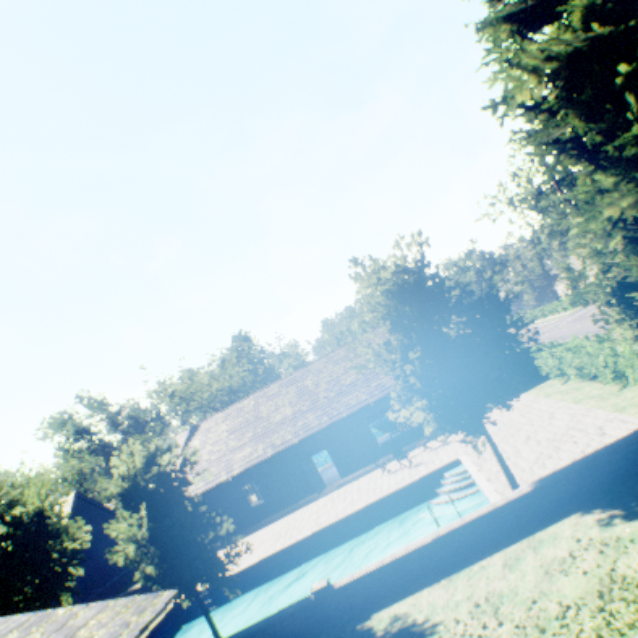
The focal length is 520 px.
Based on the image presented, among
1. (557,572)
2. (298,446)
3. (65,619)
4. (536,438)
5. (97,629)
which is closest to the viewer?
(97,629)

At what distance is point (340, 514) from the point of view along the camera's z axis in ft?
75.8

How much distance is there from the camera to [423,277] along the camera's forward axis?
1350 cm

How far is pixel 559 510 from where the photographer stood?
11.7 metres

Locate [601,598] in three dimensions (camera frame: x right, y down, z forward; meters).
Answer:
(4.56, 4.53, 7.78)

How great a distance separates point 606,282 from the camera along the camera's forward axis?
12963mm

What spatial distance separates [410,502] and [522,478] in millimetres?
7767

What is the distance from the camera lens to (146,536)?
12743 millimetres

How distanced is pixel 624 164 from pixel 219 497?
31152 millimetres

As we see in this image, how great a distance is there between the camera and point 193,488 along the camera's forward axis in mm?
33636

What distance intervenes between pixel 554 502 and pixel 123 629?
967cm

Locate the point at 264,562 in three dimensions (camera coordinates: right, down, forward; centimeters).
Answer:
(-239, 1100, 2255)

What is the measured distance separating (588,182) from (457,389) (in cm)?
638

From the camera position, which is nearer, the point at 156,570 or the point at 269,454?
the point at 156,570

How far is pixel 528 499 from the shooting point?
38.9 feet

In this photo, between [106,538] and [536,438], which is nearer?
[536,438]

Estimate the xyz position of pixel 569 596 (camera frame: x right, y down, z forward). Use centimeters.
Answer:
(432, 482, 835)

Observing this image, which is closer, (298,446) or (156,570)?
(156,570)

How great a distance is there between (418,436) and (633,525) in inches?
887

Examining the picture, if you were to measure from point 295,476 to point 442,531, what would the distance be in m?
21.5

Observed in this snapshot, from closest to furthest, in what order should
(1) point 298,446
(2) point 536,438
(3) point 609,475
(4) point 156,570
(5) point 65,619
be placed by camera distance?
1. (5) point 65,619
2. (3) point 609,475
3. (4) point 156,570
4. (2) point 536,438
5. (1) point 298,446

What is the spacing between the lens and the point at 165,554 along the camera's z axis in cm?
1325

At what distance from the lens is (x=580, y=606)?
7.94 metres
